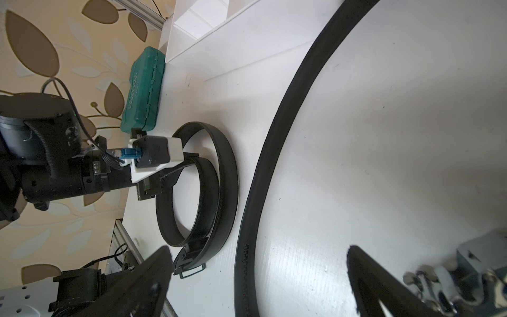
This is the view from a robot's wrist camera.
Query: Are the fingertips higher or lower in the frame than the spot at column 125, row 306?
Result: In the frame, the fingertips appear higher than the spot at column 125, row 306.
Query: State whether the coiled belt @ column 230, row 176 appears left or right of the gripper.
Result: The answer is left.
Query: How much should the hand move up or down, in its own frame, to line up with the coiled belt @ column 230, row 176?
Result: In the gripper's own frame, the vertical correction needed to align with the coiled belt @ column 230, row 176 is 5.2 centimetres down.
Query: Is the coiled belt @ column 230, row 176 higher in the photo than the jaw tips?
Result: Yes.
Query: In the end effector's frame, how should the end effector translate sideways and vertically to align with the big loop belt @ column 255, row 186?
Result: The gripper should go 0.1 centimetres to the left and 4.2 centimetres down.
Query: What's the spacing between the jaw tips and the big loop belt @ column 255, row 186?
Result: 12.7 centimetres.
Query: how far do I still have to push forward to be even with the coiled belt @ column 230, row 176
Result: About 15.8 centimetres along the axis.
